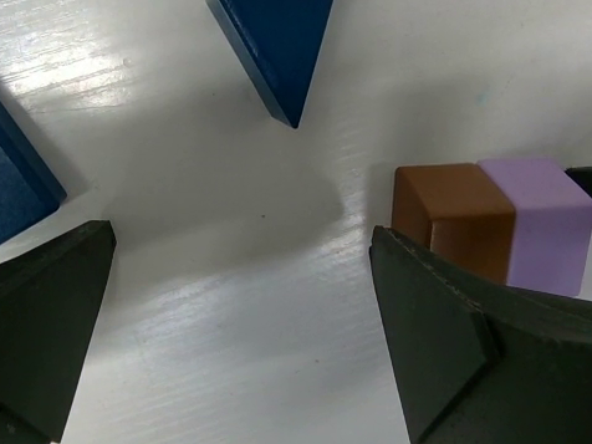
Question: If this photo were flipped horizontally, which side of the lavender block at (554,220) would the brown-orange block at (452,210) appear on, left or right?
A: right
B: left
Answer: A

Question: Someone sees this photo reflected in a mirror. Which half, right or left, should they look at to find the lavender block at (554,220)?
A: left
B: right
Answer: A

